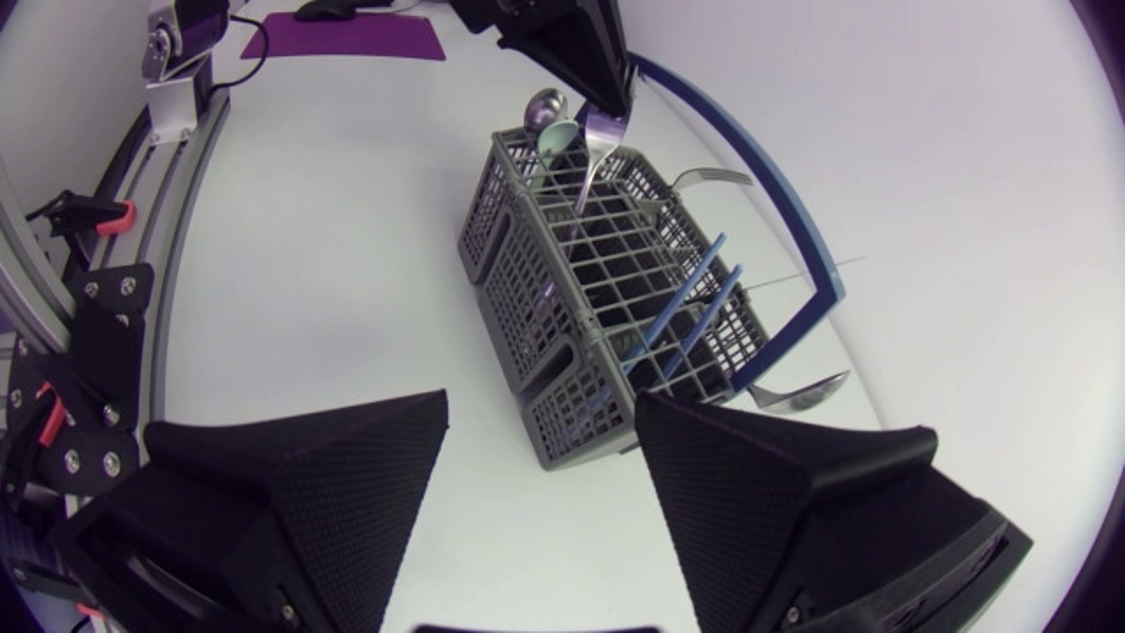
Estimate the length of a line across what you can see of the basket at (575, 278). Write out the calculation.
Actual size ≈ 18.2 cm
Edges: (487, 327), (695, 225)
Apparent size = sqrt((695 - 487)^2 + (327 - 225)^2) = 232 px
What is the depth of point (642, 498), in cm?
27.7
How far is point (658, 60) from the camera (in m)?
0.879
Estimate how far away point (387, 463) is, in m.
0.073
